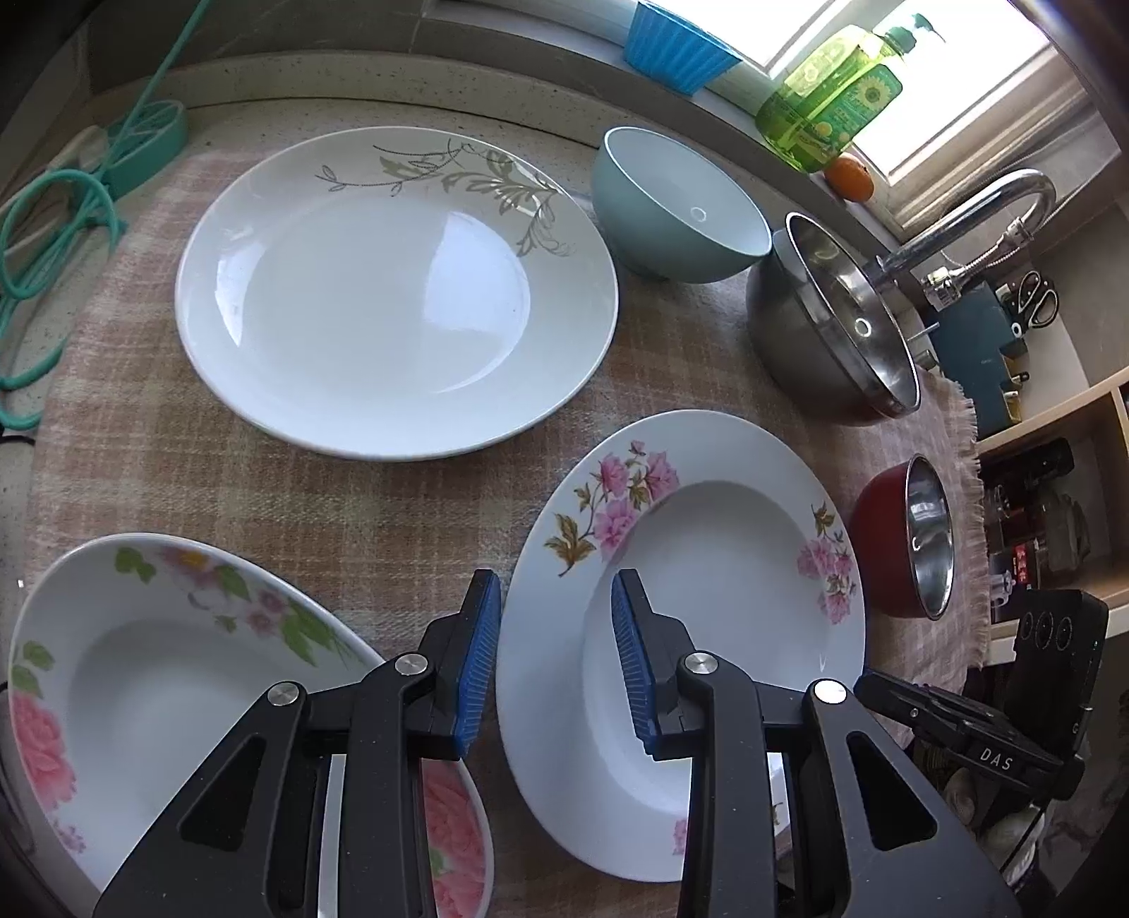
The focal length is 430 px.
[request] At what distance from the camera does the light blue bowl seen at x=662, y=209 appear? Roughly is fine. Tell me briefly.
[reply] I'd say 16 cm.
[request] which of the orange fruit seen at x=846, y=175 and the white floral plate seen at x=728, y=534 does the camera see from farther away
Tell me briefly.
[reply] The orange fruit is the more distant one.
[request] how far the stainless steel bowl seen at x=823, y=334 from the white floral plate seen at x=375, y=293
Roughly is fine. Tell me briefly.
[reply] Approximately 21 cm.
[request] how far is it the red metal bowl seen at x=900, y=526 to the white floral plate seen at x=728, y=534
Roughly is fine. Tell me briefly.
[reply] About 12 cm, straight-line.
